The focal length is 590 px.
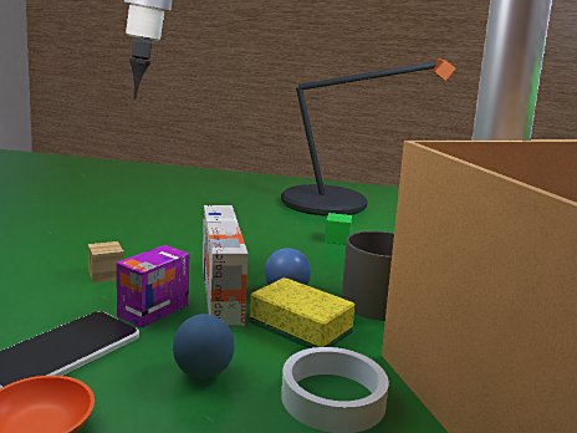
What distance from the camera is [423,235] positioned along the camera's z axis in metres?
0.523

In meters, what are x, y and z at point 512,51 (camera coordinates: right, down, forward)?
(0.257, -0.189, 0.676)

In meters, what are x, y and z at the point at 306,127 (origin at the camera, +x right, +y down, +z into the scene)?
(0.032, -0.164, 1.075)

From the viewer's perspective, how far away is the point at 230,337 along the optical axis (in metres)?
0.541

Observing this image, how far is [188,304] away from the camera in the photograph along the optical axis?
0.685 meters

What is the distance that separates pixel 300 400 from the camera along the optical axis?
49.8 centimetres

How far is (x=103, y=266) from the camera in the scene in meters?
0.724

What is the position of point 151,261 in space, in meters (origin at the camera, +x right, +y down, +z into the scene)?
(-0.149, 0.049, 0.635)

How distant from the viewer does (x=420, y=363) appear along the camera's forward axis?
1.771 feet

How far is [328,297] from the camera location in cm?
64.9

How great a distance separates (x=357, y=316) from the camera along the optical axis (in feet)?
2.261

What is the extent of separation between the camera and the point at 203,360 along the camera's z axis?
521 mm
